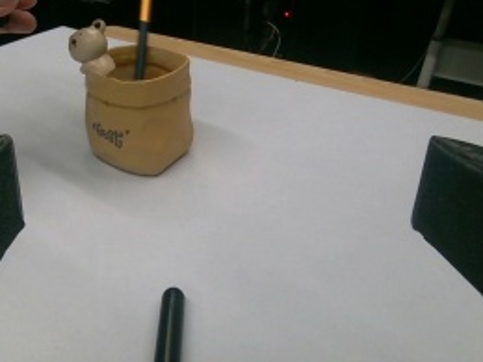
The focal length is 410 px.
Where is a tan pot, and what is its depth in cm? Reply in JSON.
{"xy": [138, 117], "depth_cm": 27.3}
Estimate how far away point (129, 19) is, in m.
1.551
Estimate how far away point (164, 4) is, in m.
1.507
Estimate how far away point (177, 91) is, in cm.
27.7
